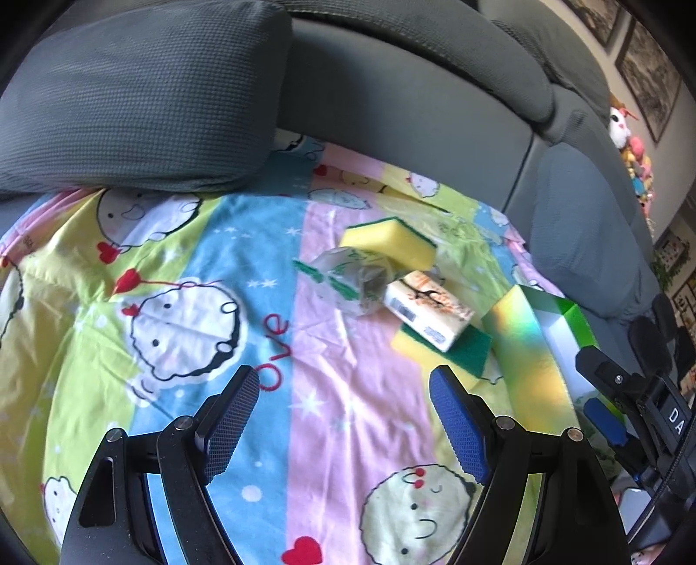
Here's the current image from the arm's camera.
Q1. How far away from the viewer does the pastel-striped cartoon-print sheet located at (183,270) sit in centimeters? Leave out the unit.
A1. 22.9

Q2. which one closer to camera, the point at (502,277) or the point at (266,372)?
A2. point at (266,372)

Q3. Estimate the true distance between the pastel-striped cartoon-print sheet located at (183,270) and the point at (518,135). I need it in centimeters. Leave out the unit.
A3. 72.6

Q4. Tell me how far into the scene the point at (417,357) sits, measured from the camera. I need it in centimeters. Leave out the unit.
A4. 23.6

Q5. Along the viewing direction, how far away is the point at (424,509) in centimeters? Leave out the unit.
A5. 14.9

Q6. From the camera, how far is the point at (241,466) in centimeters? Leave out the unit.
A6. 14.2

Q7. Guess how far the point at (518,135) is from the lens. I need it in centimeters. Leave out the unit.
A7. 46.3

